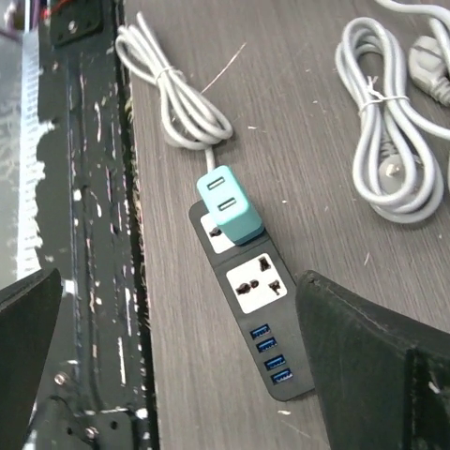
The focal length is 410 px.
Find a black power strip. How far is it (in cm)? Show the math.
Position in the image: (252, 274)
Opposite edges: (230, 307), (293, 278)
Apparent size = sqrt((293 - 230)^2 + (307 - 278)^2) = 69 px
Real size ≈ 4.7 cm
Distance = focal length * real size / apparent size = 410 * 4.7 / 69 = 27.9 cm
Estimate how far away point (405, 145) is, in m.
0.272
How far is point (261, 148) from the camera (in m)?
0.353
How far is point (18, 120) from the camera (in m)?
0.472
